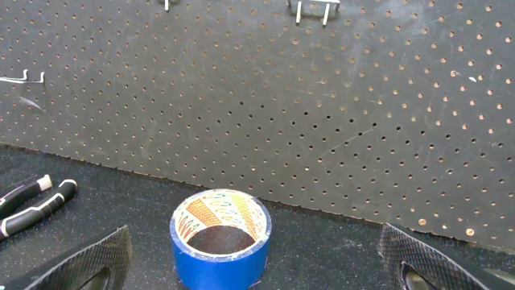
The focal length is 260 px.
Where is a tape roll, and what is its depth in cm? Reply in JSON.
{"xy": [217, 208], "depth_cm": 28.1}
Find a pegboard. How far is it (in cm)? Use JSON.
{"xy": [342, 118], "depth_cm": 30.4}
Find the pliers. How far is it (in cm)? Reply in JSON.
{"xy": [22, 220], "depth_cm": 27.2}
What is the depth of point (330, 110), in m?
0.304
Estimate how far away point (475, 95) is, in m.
0.275
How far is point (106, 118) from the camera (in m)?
0.359
